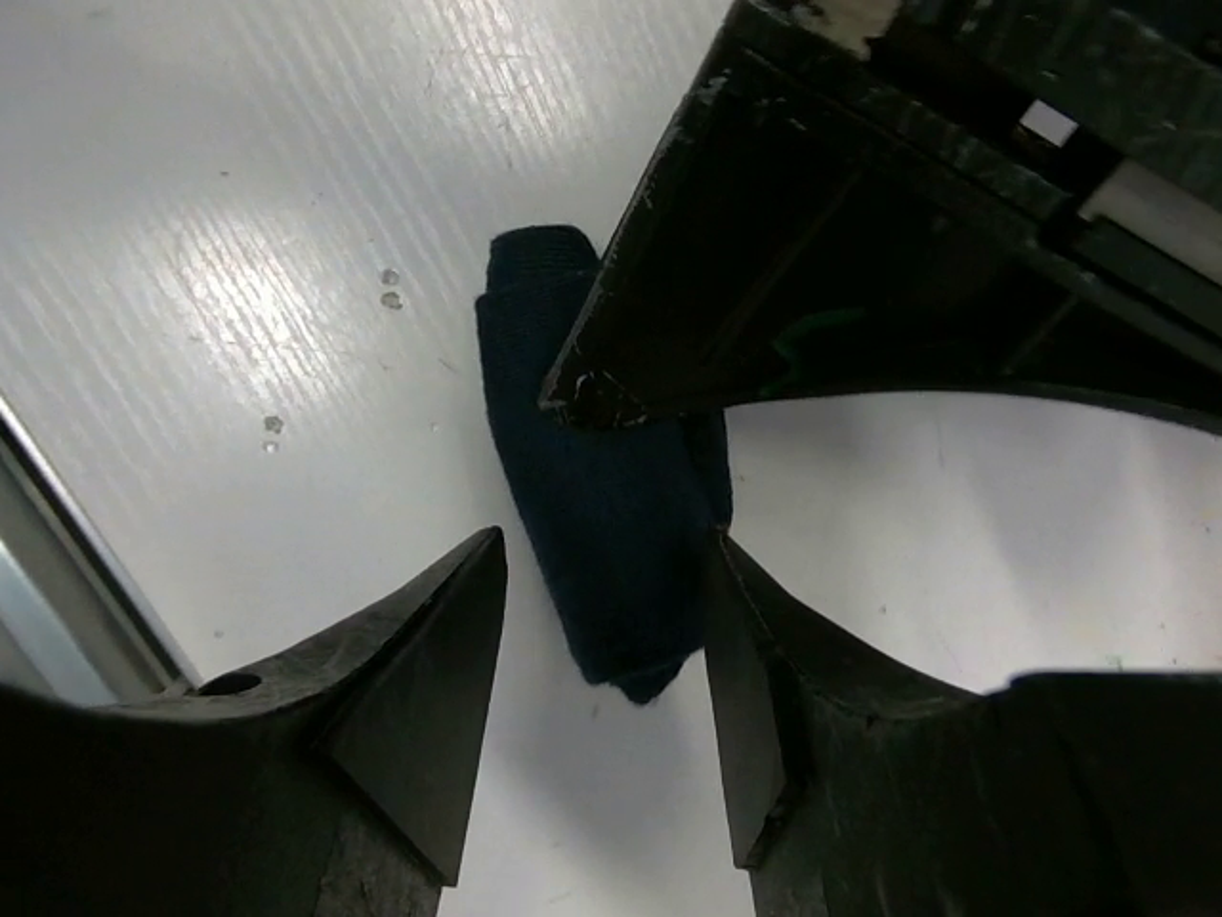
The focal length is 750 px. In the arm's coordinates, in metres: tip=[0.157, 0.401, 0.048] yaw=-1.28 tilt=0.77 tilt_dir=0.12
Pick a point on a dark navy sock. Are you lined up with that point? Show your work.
Dark navy sock: at (621, 507)
Going straight down, the gripper lands at: (593, 534)
Offset right in the picture: about 0.006 m
Offset up in the picture: about 0.006 m
Picture right, in the arm's axes = (cos(yaw), sin(yaw)) = (cos(-1.28), sin(-1.28)) = (0.287, -0.958)
Picture up, in the arm's axes = (-sin(yaw), cos(yaw)) = (0.958, 0.287)
Move = offset right * picture right + offset up * picture up = 0.006 * (0.287, -0.958) + 0.006 * (0.958, 0.287) = (0.007, -0.004) m
Goal = tip + move = (0.157, 0.401) + (0.007, -0.004) = (0.164, 0.397) m
Length of the move = sqrt(0.007^2 + (-0.004)^2) = 0.008 m
Lined up (within 0.02 m)? 0.008 < 0.02, so yes
